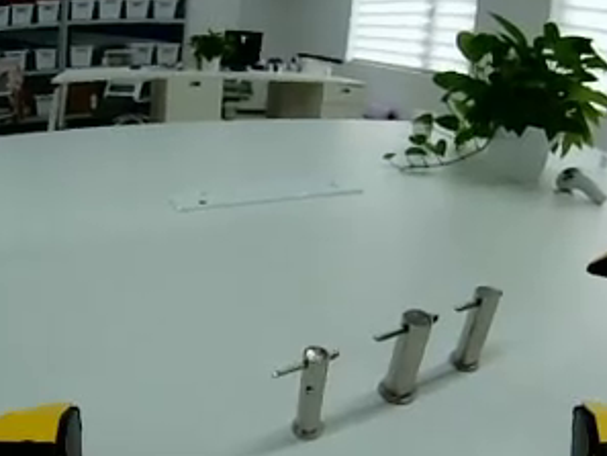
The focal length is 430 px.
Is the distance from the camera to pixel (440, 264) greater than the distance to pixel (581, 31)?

no

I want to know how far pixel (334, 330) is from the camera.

around 13.4 in

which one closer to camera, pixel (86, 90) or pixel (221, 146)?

pixel (221, 146)

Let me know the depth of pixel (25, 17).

around 148.7 in

